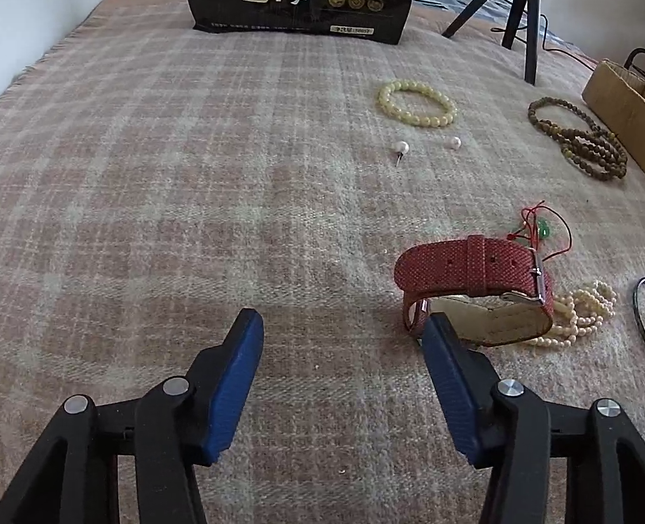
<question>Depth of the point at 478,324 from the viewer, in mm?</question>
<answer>131 millimeters</answer>
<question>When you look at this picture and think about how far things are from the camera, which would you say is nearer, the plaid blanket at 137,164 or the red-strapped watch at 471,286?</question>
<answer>The red-strapped watch</answer>
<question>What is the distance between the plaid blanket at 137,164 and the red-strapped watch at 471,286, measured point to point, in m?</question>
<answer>0.178 meters</answer>
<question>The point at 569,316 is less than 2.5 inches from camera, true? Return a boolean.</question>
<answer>False</answer>
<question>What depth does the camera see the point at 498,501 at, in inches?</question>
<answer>1.8 inches</answer>
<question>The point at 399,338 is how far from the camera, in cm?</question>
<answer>13.8 centimeters</answer>
